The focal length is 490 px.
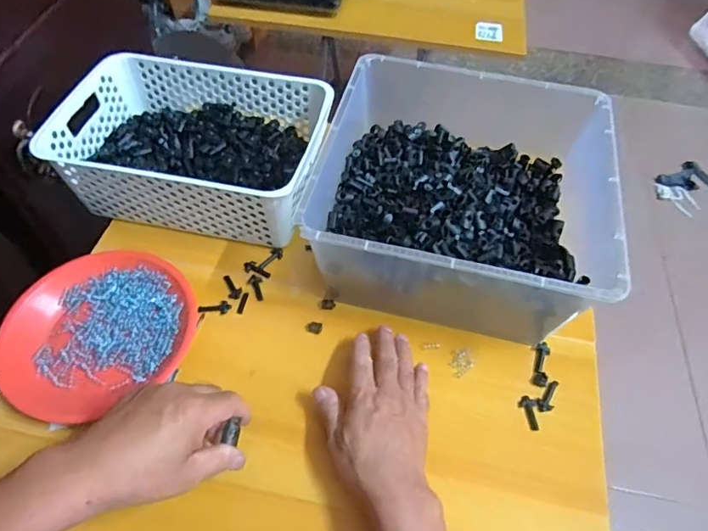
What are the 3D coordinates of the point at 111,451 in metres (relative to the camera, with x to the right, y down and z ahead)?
(-0.168, 0.129, 0.334)

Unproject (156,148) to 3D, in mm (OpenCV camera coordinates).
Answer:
(-261, -154, 643)

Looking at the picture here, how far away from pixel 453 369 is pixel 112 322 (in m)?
0.369

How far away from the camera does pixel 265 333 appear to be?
0.534m

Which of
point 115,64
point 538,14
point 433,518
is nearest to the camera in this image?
point 433,518

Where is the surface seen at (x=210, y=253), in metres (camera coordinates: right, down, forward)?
(-0.174, -0.015, 0.590)

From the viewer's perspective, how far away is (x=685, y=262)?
123.8cm

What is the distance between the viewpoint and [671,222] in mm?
1292

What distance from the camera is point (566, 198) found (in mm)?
594

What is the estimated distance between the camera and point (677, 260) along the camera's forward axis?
48.89 inches

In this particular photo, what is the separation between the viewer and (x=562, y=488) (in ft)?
1.478

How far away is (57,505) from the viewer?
0.310 metres

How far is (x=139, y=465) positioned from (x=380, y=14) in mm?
872

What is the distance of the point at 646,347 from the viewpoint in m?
1.130

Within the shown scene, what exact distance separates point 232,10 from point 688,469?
124.9 centimetres

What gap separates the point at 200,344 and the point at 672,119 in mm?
1649

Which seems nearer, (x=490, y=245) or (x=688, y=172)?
(x=490, y=245)

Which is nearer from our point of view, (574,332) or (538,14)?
(574,332)

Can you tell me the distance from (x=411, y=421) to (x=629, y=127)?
1.434 m

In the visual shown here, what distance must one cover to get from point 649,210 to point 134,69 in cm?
127.7

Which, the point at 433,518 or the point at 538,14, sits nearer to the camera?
the point at 433,518

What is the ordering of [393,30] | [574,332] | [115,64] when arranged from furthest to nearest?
[393,30] > [115,64] > [574,332]

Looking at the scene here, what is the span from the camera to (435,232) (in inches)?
19.63
